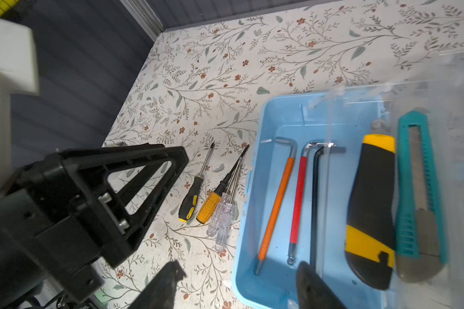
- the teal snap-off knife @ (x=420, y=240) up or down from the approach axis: down
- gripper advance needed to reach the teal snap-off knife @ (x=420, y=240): 55 millimeters
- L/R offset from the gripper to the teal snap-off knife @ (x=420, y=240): 161 millimeters to the right
